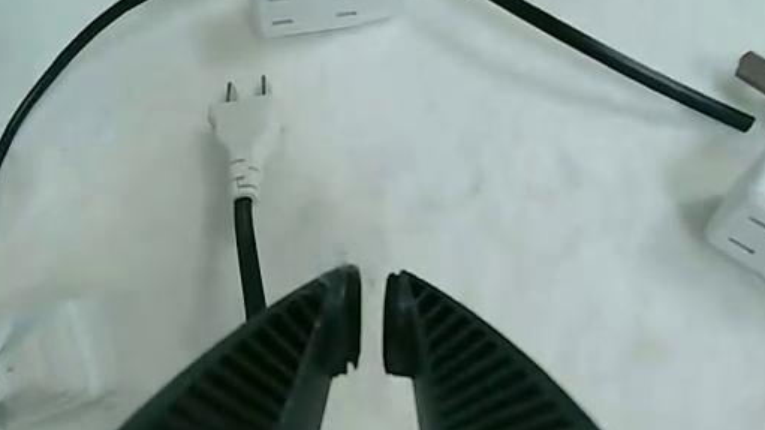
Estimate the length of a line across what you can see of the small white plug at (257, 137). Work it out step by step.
Physical size: about 1.8 cm
Endpoints: (225, 146), (280, 131)
Size in the image = sqrt((280 - 225)^2 + (146 - 131)^2) = 57 px
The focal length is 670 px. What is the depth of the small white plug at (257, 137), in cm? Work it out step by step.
Depth = focal length * physical size / size in the image = 670 * 1.8 / 57 = 21.2 cm
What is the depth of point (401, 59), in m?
0.223
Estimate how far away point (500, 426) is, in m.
0.093
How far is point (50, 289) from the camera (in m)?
0.209
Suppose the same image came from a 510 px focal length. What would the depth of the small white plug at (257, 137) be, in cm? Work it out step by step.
Depth = focal length * physical size / size in the image = 510 * 1.8 / 57 = 16.1 cm
